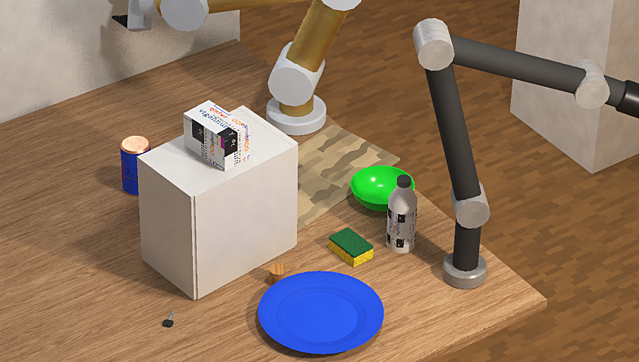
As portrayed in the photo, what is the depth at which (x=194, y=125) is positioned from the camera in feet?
13.331

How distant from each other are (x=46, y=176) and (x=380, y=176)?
74.7cm

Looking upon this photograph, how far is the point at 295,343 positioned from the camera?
13.230 ft

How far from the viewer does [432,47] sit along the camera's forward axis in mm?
3822

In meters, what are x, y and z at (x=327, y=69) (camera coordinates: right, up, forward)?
(0.025, 0.359, 6.415)

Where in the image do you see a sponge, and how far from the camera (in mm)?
[350, 246], 4250 mm

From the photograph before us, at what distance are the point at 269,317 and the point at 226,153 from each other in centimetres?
35.1

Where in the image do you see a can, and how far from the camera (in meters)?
(129,161), 4.373 meters

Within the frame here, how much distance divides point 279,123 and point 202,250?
0.611m

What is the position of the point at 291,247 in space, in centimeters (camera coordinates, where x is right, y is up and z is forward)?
(-6.1, -14.3, 428.7)

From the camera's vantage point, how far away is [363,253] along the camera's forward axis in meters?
4.241

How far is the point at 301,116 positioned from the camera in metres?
4.624

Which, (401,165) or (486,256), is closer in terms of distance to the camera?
(486,256)

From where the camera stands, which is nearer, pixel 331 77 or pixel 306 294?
pixel 306 294

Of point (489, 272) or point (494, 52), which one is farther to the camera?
point (489, 272)

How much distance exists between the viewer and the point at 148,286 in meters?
4.187

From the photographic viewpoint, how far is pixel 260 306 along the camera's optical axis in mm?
4110

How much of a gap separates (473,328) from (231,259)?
52.2 centimetres

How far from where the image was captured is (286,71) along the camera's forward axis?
14.859 ft
